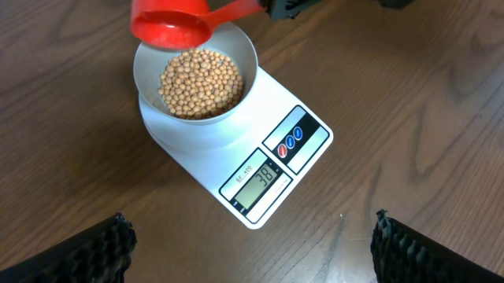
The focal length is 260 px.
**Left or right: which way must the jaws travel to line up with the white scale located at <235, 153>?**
Left.

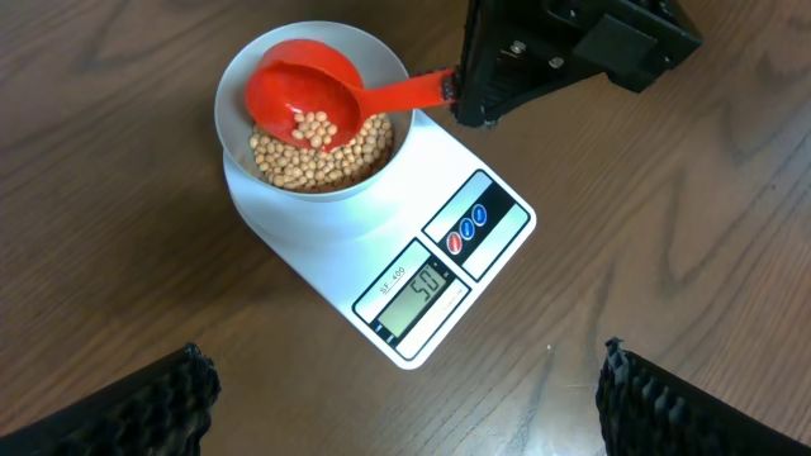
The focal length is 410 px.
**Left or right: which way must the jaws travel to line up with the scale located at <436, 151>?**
Right.

